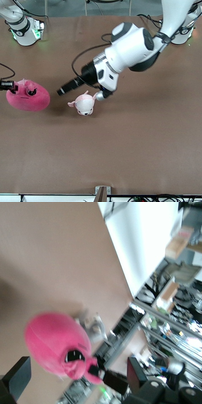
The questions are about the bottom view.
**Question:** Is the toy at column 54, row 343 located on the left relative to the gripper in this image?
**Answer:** yes

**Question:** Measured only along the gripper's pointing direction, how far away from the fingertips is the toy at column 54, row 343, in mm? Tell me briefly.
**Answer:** About 189 millimetres along the axis.

